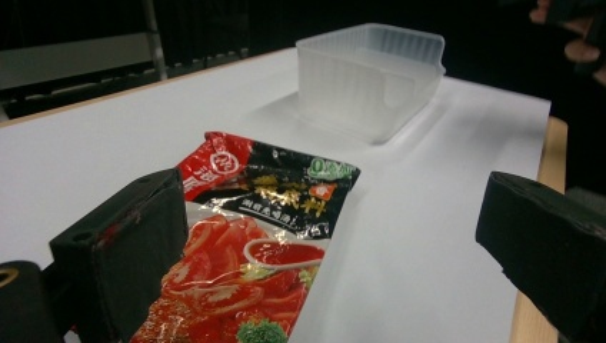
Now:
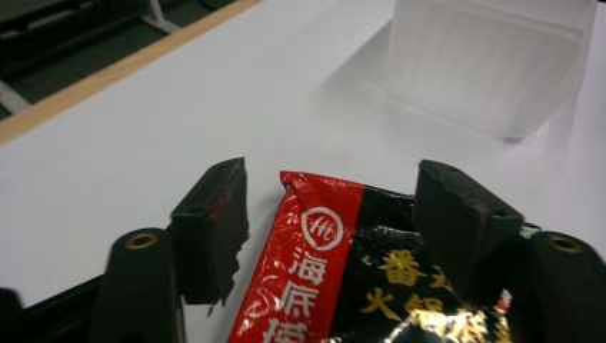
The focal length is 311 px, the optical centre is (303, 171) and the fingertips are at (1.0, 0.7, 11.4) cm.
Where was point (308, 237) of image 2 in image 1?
[213, 164]
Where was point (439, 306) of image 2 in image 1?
[275, 188]
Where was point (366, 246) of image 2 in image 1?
[249, 173]
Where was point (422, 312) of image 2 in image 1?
[263, 189]
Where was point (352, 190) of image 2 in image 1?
[247, 144]
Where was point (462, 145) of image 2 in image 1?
[341, 143]
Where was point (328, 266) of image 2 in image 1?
[220, 177]
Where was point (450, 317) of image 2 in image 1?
[280, 194]
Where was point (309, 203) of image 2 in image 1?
[219, 149]
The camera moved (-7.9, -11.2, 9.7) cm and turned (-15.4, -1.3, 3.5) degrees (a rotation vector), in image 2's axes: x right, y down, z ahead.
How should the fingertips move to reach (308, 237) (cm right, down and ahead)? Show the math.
In image 1: (213, 164)
Lens distortion: small
With the camera's turn undone = (213, 164) rotated by (15.4, 1.3, -3.5) degrees = (214, 84)
Parallax in y = 84 − 237 = -153 px
Pixels from centre = 84 − 171 = -87 px
Depth = (focal length × move down − pixels from centre × move ahead) ÷ parallax = (311 × (-11.2) − (-87) × 9.7) ÷ (-153) = (-3483.2 − (-843.9)) ÷ (-153) = -2639.3 ÷ (-153) = 17.3 cm
Right of the camera = (x − centre x) × depth ÷ focal length = (308 − 303) × 17.3 ÷ 311 = 0.3 cm
Down from the camera = (y − centre y) × depth ÷ focal length = (237 − 171) × 17.3 ÷ 311 = 3.7 cm
From the fingertips = (right, down, depth) − fingertips = (0.3, 3.7, 17.3) − (1.0, 0.7, 11.4) = (-0.7, 3.0, 5.9) cm
Between the fingers? no
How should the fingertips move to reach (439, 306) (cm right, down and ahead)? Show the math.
In image 1: (275, 188)
Lens distortion: small
With the camera's turn undone = (275, 188) rotated by (15.4, 1.3, -3.5) degrees = (280, 105)
Parallax in y = 105 − 306 = -201 px
Pixels from centre = 105 − 171 = -66 px
Depth = (focal length × move down − pixels from centre × move ahead) ÷ parallax = (311 × (-11.2) − (-66) × 9.7) ÷ (-201) = (-3483.2 − (-640.2)) ÷ (-201) = -2843 ÷ (-201) = 14.1 cm
Right of the camera = (x − centre x) × depth ÷ focal length = (439 − 303) × 14.1 ÷ 311 = 6.2 cm
Down from the camera = (y − centre y) × depth ÷ focal length = (306 − 171) × 14.1 ÷ 311 = 6.1 cm
From the fingertips = (right, down, depth) − fingertips = (6.2, 6.1, 14.1) − (1.0, 0.7, 11.4) = (5.2, 5.4, 2.7) cm
Between the fingers? no
